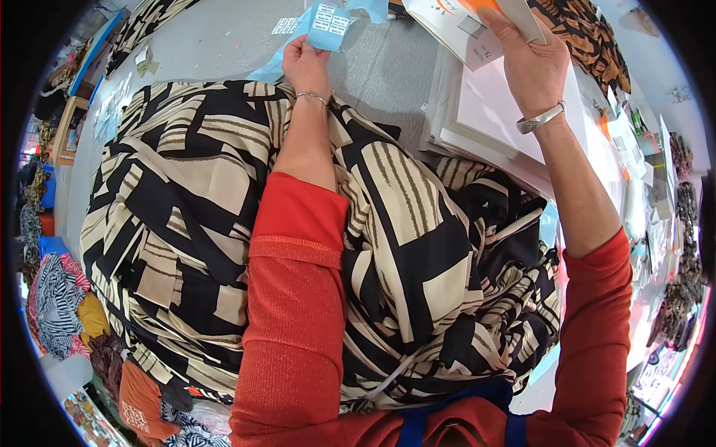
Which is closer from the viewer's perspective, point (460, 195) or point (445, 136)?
point (445, 136)

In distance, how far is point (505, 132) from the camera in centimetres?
21.0

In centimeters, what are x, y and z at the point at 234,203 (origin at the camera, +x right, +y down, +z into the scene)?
(-13.4, -2.5, 20.6)

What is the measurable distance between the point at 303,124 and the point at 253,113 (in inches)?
2.79

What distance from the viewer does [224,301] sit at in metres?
0.191

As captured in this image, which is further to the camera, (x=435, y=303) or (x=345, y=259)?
(x=345, y=259)

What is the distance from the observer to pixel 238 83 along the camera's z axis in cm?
25.0

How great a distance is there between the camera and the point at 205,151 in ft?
0.703

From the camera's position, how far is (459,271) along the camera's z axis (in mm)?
199

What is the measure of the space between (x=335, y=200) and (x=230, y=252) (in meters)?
0.122

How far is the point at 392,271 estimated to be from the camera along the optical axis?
211 mm

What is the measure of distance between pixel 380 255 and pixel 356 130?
16.5cm

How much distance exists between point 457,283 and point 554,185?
0.150 m

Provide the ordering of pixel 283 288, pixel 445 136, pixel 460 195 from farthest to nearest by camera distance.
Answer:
pixel 460 195 → pixel 445 136 → pixel 283 288

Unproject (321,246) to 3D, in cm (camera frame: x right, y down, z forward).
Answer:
(-4.3, 1.8, 21.6)

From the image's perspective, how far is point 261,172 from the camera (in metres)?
0.240

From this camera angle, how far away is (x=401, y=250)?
0.215m

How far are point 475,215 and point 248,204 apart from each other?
0.262m

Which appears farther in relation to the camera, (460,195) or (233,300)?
(460,195)

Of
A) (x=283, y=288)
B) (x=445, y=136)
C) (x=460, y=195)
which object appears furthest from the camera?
(x=460, y=195)

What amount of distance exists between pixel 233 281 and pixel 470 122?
0.956 ft

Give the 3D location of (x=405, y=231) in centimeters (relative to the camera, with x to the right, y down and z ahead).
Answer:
(3.7, 0.4, 21.7)

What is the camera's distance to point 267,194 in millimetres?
219
